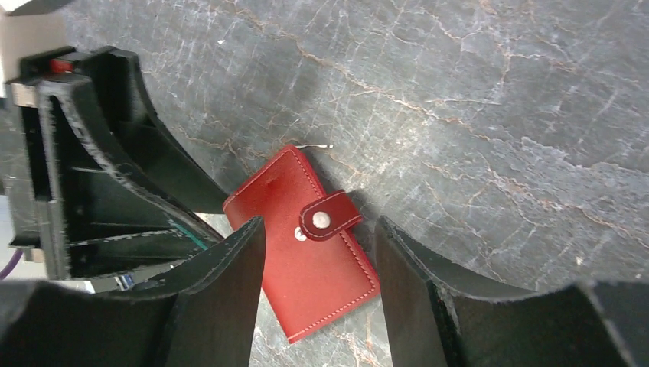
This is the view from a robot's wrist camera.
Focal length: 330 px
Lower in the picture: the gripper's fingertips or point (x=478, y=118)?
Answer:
the gripper's fingertips
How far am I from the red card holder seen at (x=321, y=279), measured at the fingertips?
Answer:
6.2 cm
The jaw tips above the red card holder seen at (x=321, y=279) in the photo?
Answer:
yes
